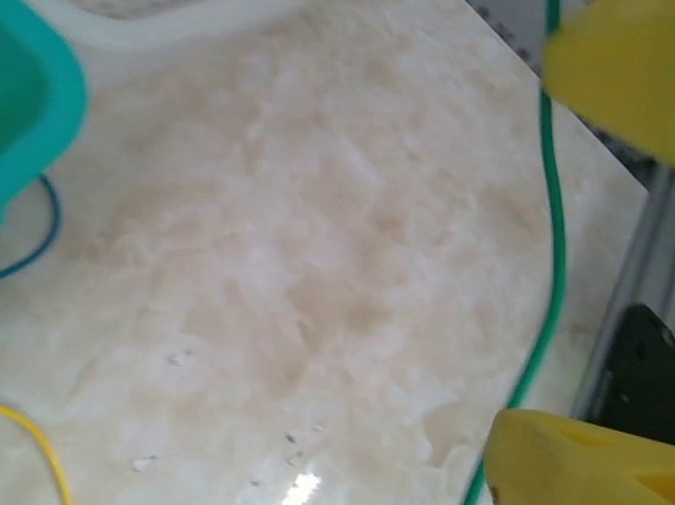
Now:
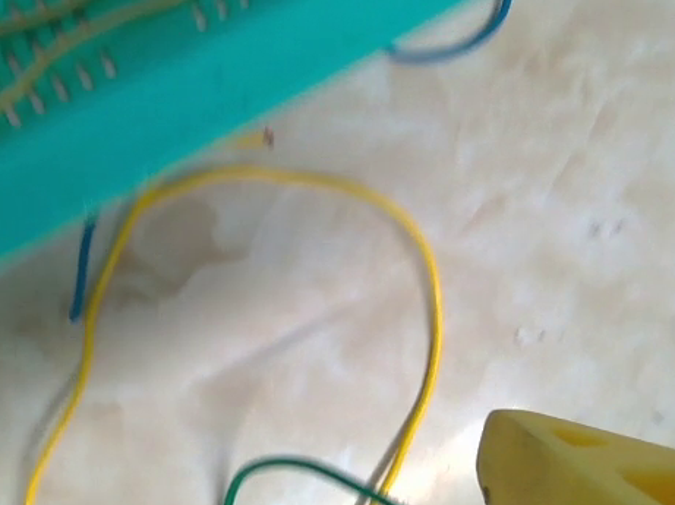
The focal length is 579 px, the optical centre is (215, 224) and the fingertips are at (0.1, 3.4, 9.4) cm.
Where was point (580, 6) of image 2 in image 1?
[117, 200]
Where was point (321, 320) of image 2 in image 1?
out of view
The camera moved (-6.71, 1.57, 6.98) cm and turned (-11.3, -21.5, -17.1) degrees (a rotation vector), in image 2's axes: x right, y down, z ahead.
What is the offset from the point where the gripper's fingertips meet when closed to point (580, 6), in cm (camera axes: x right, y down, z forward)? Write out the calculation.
Match in image 1: (117, 200)
Lens distortion: small
With the camera's turn undone = (117, 200) rotated by (11.3, 21.5, 17.1) degrees = (365, 87)
Parallax in x = 365 − 580 = -215 px
Pixels from centre = 365 − 215 = 150 px
Depth = (focal length × move right − pixels from centre × move ahead) / parallax = (579 × (-6.71) − 150 × 6.98) / (-215) = (-3885.09 − 1047) / (-215) = -4932.09 / (-215) = 22.9 cm
Right of the camera ≈ 14.6 cm
Down from the camera ≈ -8.8 cm
From the fingertips = (right, down, depth) − fingertips = (14.6, -8.8, 22.9) − (0.1, 3.4, 9.4) = (14.5, -12.2, 13.5) cm
Between the fingers? no
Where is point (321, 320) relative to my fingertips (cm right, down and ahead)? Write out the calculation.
Match in image 1: out of view, so can't triangulate
Depth ≈ 19.6 cm
Right of the camera = (x − centre x) × depth / focal length = (321 − 215) × 19.6 / 579 = 3.6 cm
Down from the camera = (y − centre y) × depth / focal length = (320 − 224) × 19.6 / 579 = 3.2 cm
From the fingertips = (right, down, depth) − fingertips = (3.6, 3.2, 19.6) − (0.1, 3.4, 9.4) = (3.5, -0.2, 10.2) cm
Between the fingers? no
